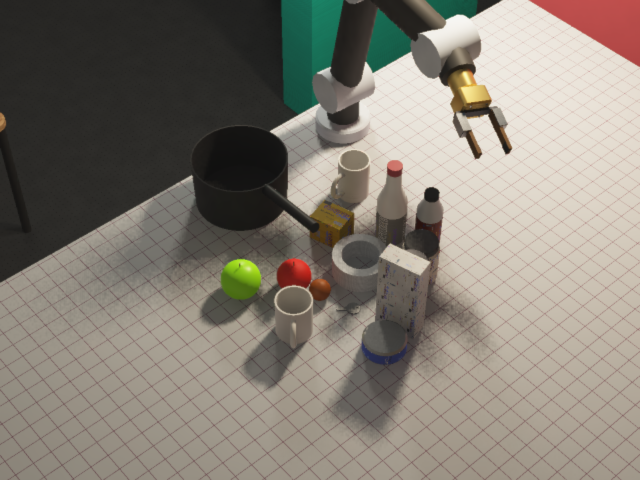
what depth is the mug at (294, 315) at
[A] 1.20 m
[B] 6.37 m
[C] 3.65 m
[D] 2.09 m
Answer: D
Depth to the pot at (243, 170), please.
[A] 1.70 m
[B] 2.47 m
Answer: B
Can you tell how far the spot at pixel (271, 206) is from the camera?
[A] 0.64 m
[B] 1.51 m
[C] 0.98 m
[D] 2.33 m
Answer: D
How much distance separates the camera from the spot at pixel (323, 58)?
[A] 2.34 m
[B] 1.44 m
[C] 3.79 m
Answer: C
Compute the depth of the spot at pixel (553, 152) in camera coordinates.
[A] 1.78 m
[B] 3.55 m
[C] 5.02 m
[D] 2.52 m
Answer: D
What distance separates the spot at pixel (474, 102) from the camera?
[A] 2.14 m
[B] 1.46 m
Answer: A
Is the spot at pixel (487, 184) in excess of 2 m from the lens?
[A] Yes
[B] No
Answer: A
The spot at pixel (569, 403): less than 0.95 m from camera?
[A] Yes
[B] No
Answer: B
